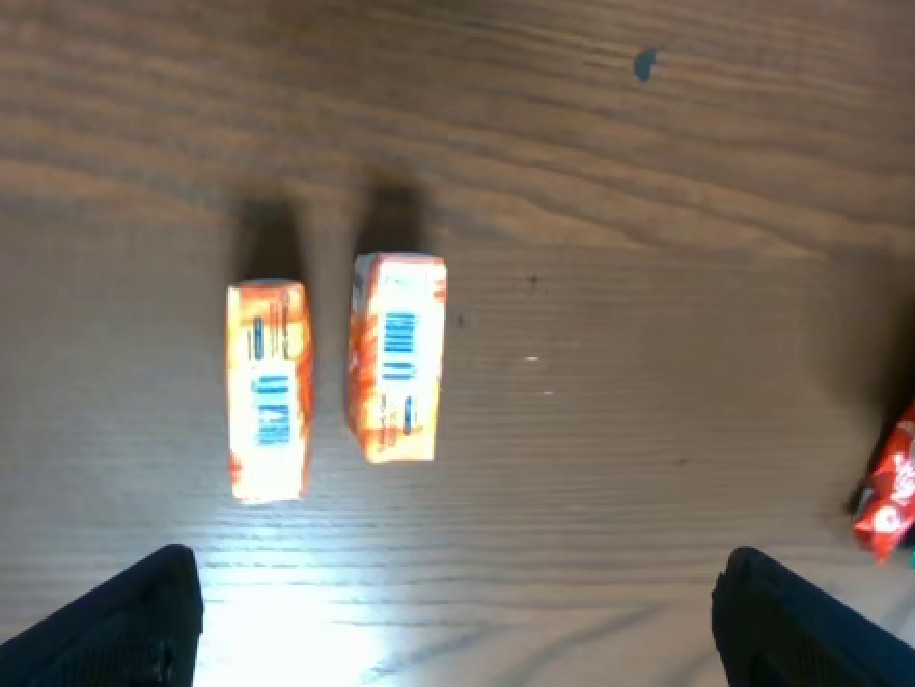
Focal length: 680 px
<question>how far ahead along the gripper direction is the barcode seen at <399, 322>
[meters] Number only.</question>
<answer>0.145</answer>
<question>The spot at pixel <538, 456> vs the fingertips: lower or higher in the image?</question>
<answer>higher</answer>
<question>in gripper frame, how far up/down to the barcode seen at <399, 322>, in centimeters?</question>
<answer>down by 2.4</answer>
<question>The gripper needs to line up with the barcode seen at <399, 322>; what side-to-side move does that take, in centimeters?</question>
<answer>left by 1.8</answer>
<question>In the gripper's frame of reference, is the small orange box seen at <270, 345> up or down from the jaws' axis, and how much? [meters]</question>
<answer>down by 0.027</answer>
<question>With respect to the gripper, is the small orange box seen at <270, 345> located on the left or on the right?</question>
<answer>left</answer>
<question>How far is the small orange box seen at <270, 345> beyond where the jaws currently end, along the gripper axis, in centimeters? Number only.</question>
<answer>13.1</answer>
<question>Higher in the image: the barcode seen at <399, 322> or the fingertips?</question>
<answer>the barcode seen at <399, 322></answer>
